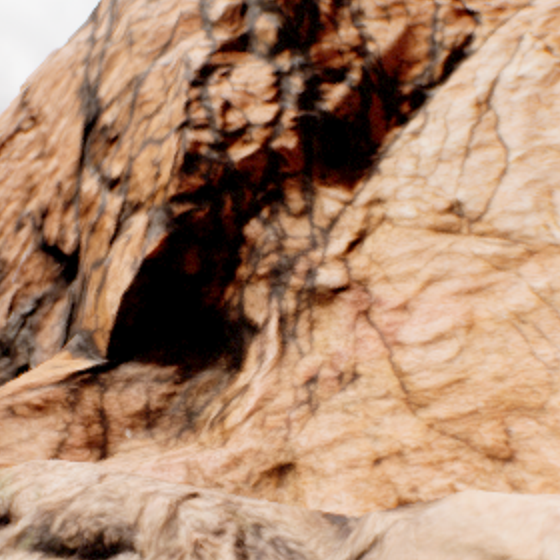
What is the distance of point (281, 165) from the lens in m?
15.3

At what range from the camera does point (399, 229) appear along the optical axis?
46.6 ft

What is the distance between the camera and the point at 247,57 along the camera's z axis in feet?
57.8

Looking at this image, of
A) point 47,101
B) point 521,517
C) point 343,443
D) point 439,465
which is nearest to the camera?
point 521,517

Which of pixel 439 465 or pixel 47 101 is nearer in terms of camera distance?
pixel 439 465

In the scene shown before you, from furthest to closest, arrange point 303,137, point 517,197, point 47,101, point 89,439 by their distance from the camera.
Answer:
1. point 47,101
2. point 303,137
3. point 517,197
4. point 89,439

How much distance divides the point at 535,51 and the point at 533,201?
16.8ft

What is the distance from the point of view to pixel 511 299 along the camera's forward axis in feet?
38.0

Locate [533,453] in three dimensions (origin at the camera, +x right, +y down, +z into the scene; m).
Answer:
(3.44, 2.39, 8.72)

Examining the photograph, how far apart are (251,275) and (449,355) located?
478cm

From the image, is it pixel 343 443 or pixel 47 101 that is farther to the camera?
pixel 47 101

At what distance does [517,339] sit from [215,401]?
19.1ft

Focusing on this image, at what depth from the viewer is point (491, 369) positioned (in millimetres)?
10190

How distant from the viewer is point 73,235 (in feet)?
57.9

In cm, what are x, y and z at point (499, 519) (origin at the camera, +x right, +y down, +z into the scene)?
(98, 108, 281)

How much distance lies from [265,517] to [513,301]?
27.4ft

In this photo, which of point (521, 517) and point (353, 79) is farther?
point (353, 79)

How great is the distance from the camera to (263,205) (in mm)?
14571

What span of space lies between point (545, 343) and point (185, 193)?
8.09m

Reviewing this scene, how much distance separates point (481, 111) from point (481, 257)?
4788 mm

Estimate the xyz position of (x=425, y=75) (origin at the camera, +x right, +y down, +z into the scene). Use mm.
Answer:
(3570, -4951, 17695)

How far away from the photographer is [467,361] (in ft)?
34.4

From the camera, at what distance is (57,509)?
482 centimetres
